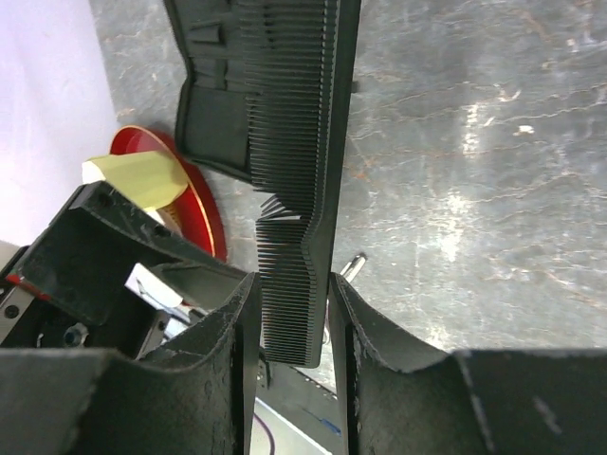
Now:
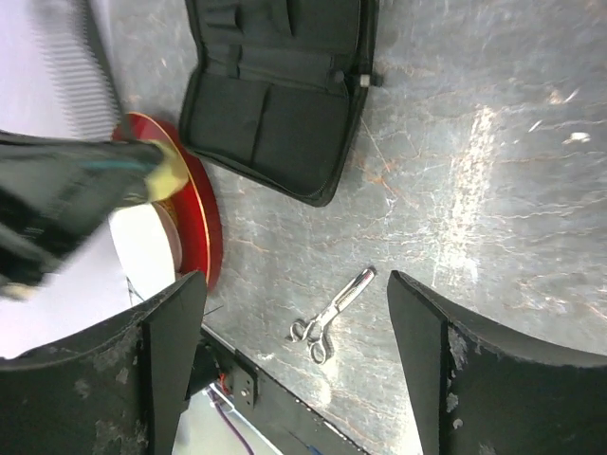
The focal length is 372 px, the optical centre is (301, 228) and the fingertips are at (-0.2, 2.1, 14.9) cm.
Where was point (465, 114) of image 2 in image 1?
[430, 113]
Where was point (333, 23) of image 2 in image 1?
[308, 38]
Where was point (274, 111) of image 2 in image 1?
[262, 118]
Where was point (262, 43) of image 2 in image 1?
[245, 56]
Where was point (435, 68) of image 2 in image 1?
[401, 74]
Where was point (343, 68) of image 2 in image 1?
[321, 78]
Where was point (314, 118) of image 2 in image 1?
[298, 124]
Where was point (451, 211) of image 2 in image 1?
[426, 199]
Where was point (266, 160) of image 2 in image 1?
[258, 164]
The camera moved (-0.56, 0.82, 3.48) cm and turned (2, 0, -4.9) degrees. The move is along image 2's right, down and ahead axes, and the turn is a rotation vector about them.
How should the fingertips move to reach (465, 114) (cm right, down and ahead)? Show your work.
Same point in image 1: (430, 113)
Lens distortion: small
Without the rotation = (430, 113) rotated by (-2, 0, 4.9) degrees = (437, 138)
Disparity in x = 437 − 465 = -28 px
Pixels from centre = 437 − 301 = 136 px
Depth = (focal length × move right − pixels from centre × move ahead) ÷ disparity = (372 × (-0.56) − 136 × 3.48) ÷ (-28) = (-208.32 − 473.28) ÷ (-28) = -681.6 ÷ (-28) = 24.3 cm
Right of the camera = (x − centre x) × depth ÷ focal length = (465 − 301) × 24.3 ÷ 372 = 10.7 cm
Down from the camera = (y − centre y) × depth ÷ focal length = (114 − 228) × 24.3 ÷ 372 = -7.4 cm
From the fingertips = (right, down, depth) − fingertips = (10.7, -7.4, 24.3) − (-0.2, 2.1, 14.9) = (10.9, -9.5, 9.4) cm
Between the fingers? no
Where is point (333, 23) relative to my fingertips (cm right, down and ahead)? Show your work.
Same point in image 1: (308, 38)
Lens distortion: small
Without the rotation = (308, 38) rotated by (-2, 0, 4.9) degrees = (323, 55)
Disparity in y = 55 − 23 = 32 px
Pixels from centre = 55 − 228 = -173 px
Depth = (focal length × move down − pixels from centre × move ahead) ÷ disparity = (372 × 0.82 − (-173) × 3.48) ÷ 32 = (305.04 − (-602.04)) ÷ 32 = 907.08 ÷ 32 = 28.3 cm
Right of the camera ≈ 2.4 cm
Down from the camera ≈ -15.8 cm
From the fingertips = (right, down, depth) − fingertips = (2.4, -15.8, 28.3) − (-0.2, 2.1, 14.9) = (2.6, -17.9, 13.4) cm
Between the fingers? no
